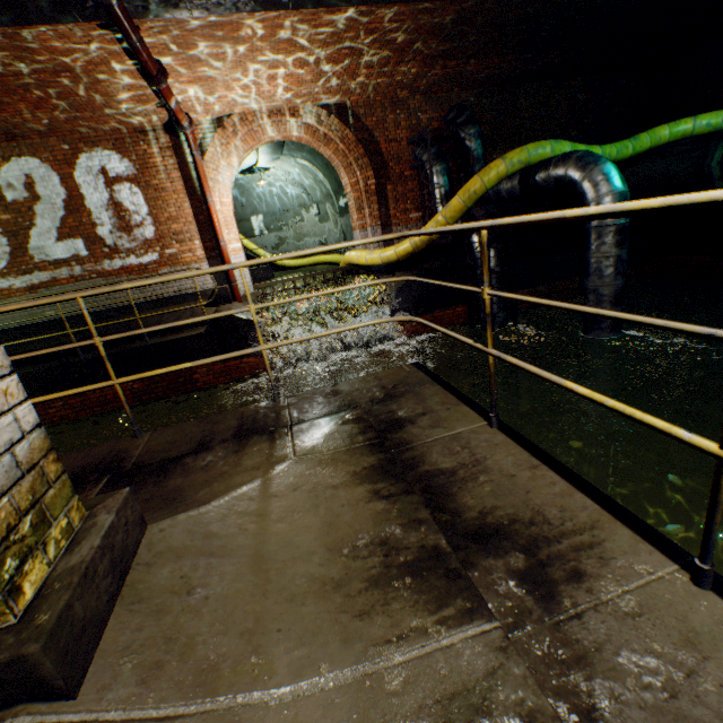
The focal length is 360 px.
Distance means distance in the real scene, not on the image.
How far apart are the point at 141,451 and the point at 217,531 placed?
188 cm

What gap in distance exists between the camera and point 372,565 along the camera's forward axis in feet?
4.78

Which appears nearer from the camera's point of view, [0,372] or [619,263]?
[0,372]

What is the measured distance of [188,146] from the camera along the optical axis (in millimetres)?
8539

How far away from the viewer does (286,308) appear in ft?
29.8

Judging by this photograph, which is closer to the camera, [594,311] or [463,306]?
[594,311]

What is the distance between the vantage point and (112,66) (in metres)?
6.22

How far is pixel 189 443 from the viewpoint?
3004 mm

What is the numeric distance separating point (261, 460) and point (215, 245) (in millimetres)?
8352

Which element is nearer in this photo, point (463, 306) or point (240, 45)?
point (240, 45)

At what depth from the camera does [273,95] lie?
816 centimetres

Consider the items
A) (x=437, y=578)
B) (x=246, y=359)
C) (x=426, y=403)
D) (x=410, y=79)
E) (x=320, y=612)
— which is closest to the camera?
(x=320, y=612)

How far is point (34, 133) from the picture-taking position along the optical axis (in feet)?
25.1

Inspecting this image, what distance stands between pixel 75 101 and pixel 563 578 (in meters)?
10.3

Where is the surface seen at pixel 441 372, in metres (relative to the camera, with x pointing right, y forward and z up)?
(2.08, 9.45, -0.28)

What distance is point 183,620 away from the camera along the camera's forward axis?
1183 millimetres

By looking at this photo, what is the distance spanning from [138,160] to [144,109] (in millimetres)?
1152

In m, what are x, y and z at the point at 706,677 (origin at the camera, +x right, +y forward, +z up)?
(1.01, 1.06, -0.92)

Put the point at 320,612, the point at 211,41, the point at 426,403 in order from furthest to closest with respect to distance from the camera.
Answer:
the point at 211,41 > the point at 426,403 > the point at 320,612

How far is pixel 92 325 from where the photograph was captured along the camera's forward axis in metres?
2.92

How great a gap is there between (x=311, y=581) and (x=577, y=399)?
11.4m

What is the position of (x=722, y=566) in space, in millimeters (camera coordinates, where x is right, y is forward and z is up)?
(6564, 6574, -3729)

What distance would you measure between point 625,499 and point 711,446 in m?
9.01
